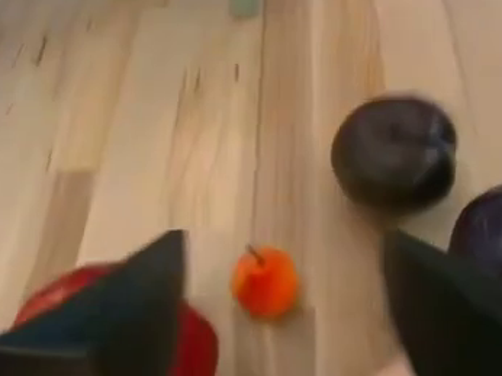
Verify: TCP axis passes within 0.04 m of the small orange fruit @ (264,282). (Y/N)
N
